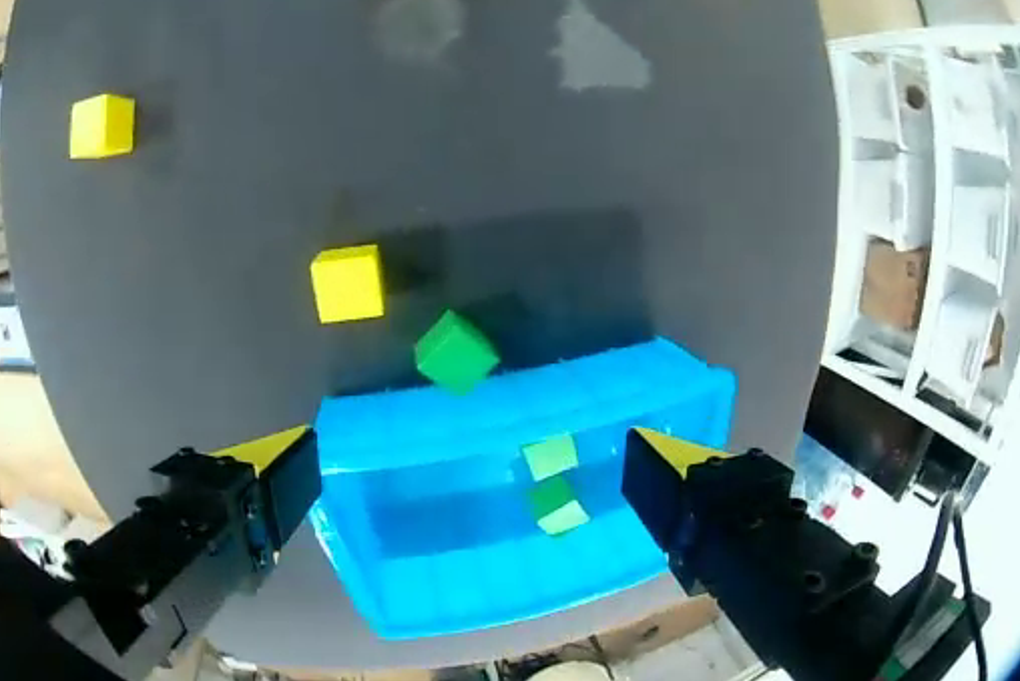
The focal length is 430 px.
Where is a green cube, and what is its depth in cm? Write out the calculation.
Pixel: (454, 354)
Endpoints: (432, 378), (478, 331)
Size in the image = sqrt((478 - 432)^2 + (378 - 331)^2) = 66 px
Actual size: about 3.3 cm
Depth = focal length * actual size / size in the image = 430 * 3.3 / 66 = 21.5 cm
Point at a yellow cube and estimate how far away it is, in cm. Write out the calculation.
Pixel: (346, 274)
Endpoints: (343, 249), (352, 319)
Size in the image = sqrt((352 - 343)^2 + (319 - 249)^2) = 71 px
Actual size: about 3.2 cm
Depth = focal length * actual size / size in the image = 430 * 3.2 / 71 = 19.4 cm
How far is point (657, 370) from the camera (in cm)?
21.4
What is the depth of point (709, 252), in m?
0.246
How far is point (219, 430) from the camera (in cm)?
22.1
